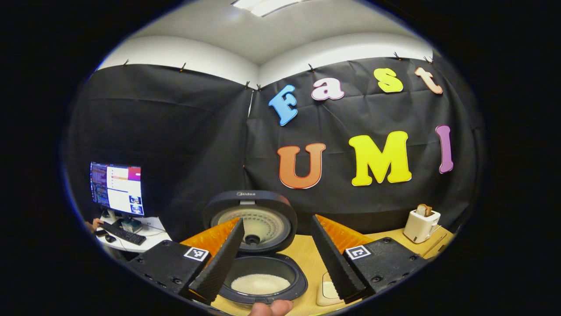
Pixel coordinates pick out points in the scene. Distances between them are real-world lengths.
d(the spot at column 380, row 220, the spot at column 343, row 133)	0.57 m.
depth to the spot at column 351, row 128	0.65 m.
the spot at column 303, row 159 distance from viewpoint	0.80 m.
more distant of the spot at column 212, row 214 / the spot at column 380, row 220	The spot at column 380, row 220.
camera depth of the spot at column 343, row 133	0.68 m.
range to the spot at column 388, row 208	0.50 m.
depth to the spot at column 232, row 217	0.26 m.
